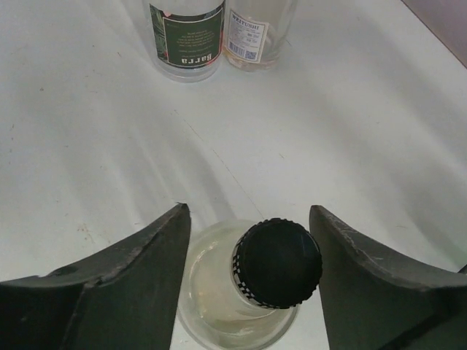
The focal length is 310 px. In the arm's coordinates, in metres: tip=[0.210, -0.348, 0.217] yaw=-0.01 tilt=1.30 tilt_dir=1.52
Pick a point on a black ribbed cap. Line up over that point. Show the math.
Black ribbed cap: at (276, 254)
Where the gripper would land: (218, 268)
Gap right in the picture ≈ 0.003 m
Gap up in the picture ≈ -0.027 m (measured in the arm's xy plane; from this camera angle, the point appears above the landing spot)
Picture right, in the arm's axes = (cos(yaw), sin(yaw)) = (cos(-0.01), sin(-0.01)) = (1.000, -0.010)
Picture up, in the arm's axes = (-sin(yaw), cos(yaw)) = (0.010, 1.000)
Move = gap right × picture right + gap up × picture up = 0.003 × (1.000, -0.010) + (-0.027) × (0.010, 1.000) = (0.003, -0.027) m
Target = tip + move = (0.210, -0.348) + (0.003, -0.027) = (0.213, -0.375) m
Length of the move = √(0.003² + (-0.027)²) = 0.027 m
Lined up before the move (within 0.02 m)? 0.027 ≥ 0.02, so no
